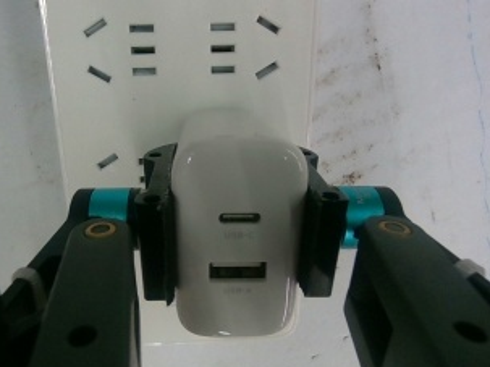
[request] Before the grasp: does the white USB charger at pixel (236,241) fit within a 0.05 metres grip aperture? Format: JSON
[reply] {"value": true}
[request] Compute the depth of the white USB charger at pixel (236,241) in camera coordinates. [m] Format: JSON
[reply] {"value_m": 0.09}
